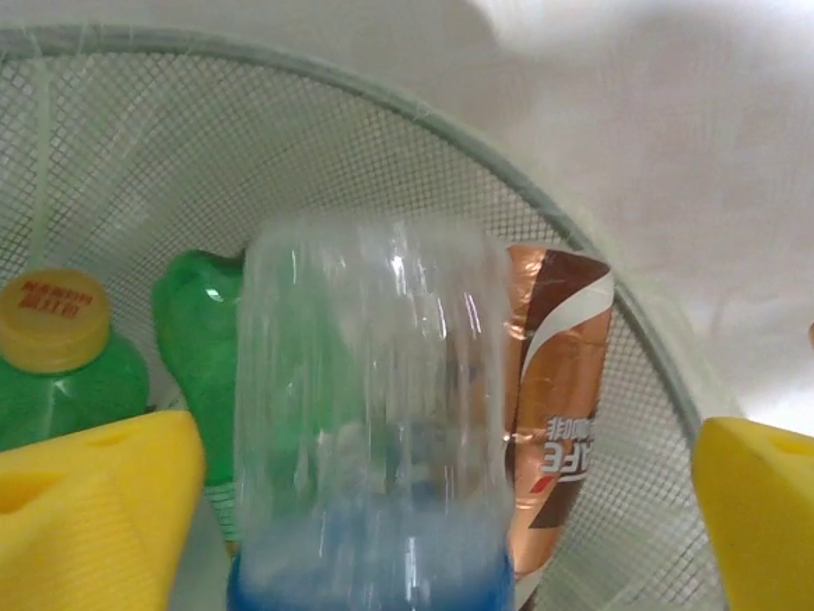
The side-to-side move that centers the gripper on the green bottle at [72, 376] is twelve centimetres left.
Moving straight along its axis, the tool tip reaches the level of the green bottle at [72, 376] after seven centimetres.
